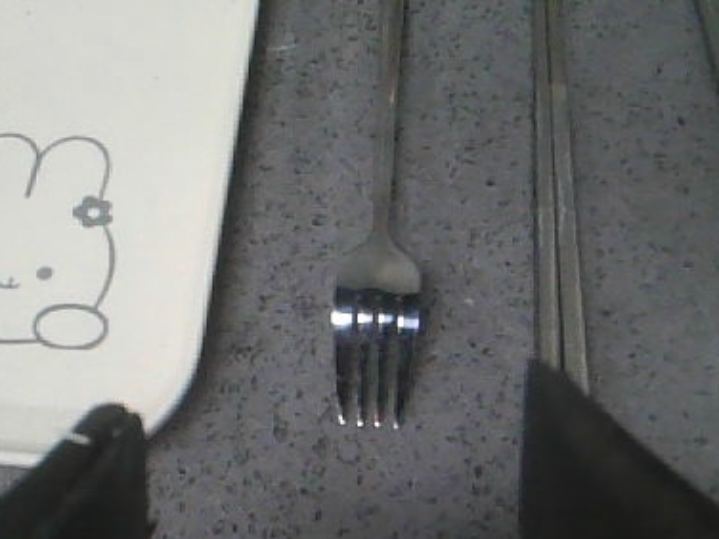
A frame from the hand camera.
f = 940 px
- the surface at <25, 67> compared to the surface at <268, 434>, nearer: surface at <268, 434>
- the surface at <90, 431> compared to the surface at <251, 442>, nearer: surface at <90, 431>
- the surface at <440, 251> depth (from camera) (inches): 11.1
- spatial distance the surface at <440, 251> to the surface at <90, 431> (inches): 7.4
